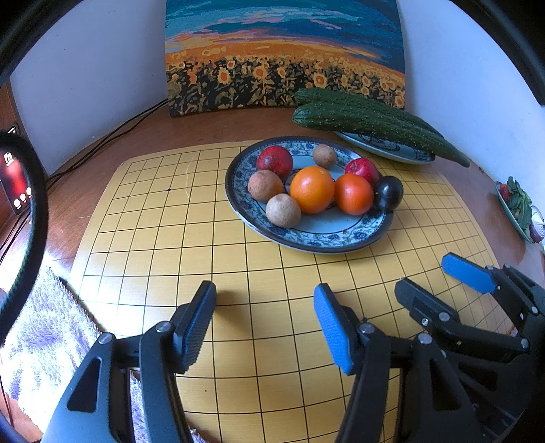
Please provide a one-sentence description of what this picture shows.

Black robotic grippers with blue tips are positioned over a yellow gridded mat on a wooden table, near a patterned plate of assorted round produce, with long green vegetables and a colourful floral picture behind it.

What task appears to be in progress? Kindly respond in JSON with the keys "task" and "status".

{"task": "robotic handling of produce on a tabletop", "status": "grippers are open and not visibly holding anything"}

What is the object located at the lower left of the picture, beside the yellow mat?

It is a light grey, fluffy cloth resembling a towel.

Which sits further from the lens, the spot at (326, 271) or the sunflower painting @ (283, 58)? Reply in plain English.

The sunflower painting @ (283, 58), it's more distant.

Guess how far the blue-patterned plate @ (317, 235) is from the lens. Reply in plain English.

Close to 14.6 centimetres.

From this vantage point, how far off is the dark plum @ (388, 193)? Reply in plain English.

Depth: 13.6 centimetres.

